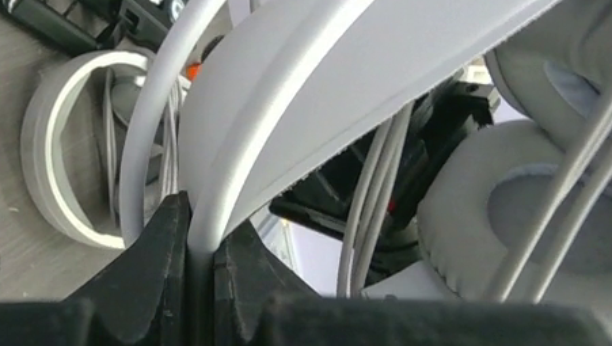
### Can you tell me whether the spot at pixel <609, 261> or the spot at pixel <538, 324> is closer to the camera?
the spot at pixel <538, 324>

### Can you tell me whether the spot at pixel <19, 316> or the spot at pixel <250, 257> is closer to the camera?
the spot at pixel <19, 316>

### Report the depth value at the spot at pixel <335, 125>.
11.1 centimeters

### is the spot at pixel <335, 57> further away than 4.8 centimeters from cam
True or false?
true

### Give the depth of the spot at pixel <296, 4> relative to the camera.
11.6 centimeters

### What is the direct line distance between the spot at pixel <296, 4> and the spot at pixel <335, 57>?
1.4 centimeters

